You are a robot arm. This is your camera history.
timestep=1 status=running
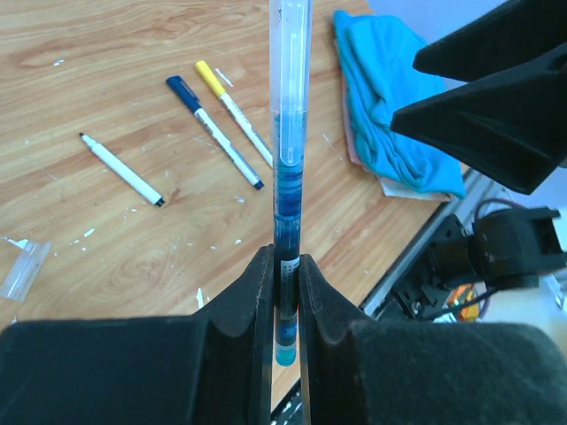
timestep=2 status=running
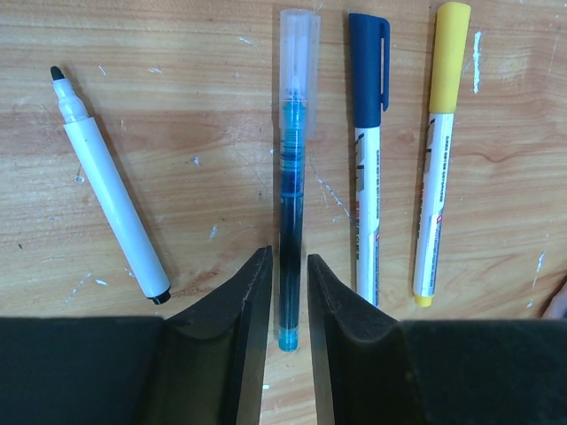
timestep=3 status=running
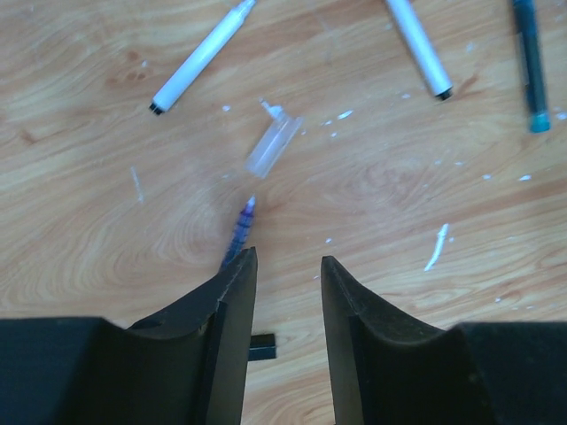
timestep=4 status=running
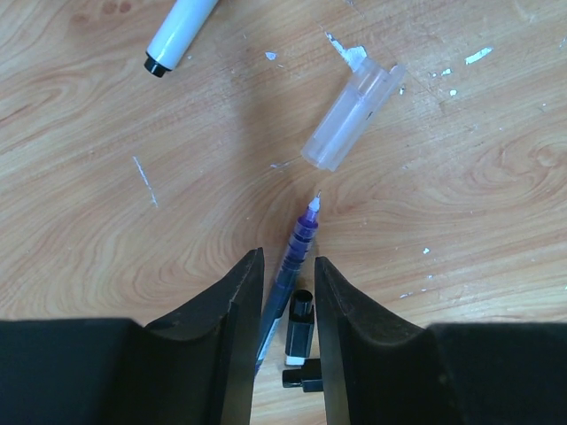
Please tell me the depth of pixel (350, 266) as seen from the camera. I'd estimate 0.157 meters.
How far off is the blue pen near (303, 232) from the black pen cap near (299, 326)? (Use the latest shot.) That's roughly 0.047 meters.
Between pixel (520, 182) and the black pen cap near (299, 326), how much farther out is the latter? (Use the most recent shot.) About 0.023 meters further away.
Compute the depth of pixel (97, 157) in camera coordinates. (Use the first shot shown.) About 0.285 meters.
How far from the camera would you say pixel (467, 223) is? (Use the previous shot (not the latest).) About 0.226 meters from the camera.
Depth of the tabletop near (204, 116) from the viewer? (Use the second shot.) The tabletop near (204, 116) sits about 0.124 meters away.
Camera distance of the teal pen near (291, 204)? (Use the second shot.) Maybe 0.138 meters.
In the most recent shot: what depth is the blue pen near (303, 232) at Its depth is about 0.142 meters.
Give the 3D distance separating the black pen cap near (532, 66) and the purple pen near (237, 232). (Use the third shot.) Approximately 0.200 meters.
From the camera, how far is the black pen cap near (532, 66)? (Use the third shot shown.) 0.199 meters.
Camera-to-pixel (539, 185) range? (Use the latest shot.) Roughly 0.136 meters from the viewpoint.
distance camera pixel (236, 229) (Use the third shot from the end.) 0.143 meters.
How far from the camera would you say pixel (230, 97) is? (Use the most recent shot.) 0.126 meters or so.
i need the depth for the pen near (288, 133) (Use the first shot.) About 0.101 meters.
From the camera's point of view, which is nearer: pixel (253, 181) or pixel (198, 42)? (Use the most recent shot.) Pixel (198, 42) is closer to the camera.
